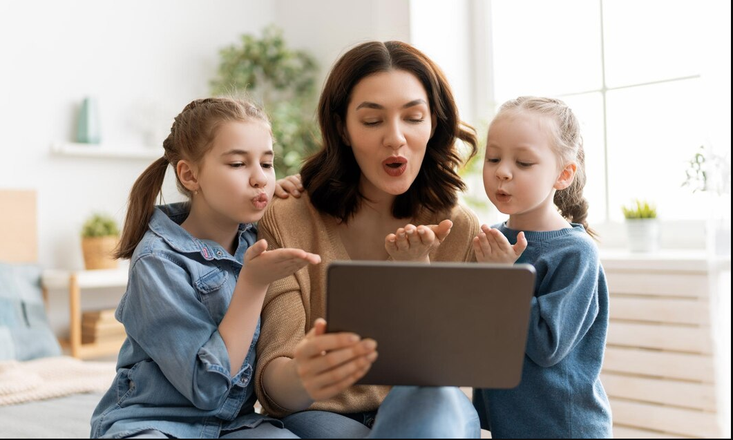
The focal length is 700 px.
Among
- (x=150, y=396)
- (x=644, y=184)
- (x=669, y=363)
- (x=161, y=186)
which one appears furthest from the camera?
(x=644, y=184)

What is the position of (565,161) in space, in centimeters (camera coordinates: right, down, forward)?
(40, -12, 140)

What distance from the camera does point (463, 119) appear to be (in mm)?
3531

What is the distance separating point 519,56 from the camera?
11.4 ft

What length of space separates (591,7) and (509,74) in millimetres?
505

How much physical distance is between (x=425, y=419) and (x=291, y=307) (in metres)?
0.44

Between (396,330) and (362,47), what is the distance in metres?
0.76

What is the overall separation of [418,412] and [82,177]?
2964 mm

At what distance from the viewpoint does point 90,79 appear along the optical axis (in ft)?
11.7

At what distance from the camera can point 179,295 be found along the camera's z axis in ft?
4.05

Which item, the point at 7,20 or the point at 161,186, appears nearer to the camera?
the point at 161,186

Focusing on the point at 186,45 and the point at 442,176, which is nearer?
the point at 442,176

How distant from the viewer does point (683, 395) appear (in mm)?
2449

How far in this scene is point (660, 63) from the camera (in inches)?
117

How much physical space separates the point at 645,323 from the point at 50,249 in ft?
8.94

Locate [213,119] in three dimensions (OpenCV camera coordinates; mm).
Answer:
(-296, -196, 1360)

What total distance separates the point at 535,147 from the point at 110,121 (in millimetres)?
2817

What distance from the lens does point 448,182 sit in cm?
158

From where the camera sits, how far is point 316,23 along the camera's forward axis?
4004 millimetres

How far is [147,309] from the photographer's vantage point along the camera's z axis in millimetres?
1197

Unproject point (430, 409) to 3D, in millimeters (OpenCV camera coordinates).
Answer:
(94, 281, 1041)

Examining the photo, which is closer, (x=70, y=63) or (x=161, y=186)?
(x=161, y=186)

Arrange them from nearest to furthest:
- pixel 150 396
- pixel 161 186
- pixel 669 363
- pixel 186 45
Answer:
pixel 150 396 < pixel 161 186 < pixel 669 363 < pixel 186 45
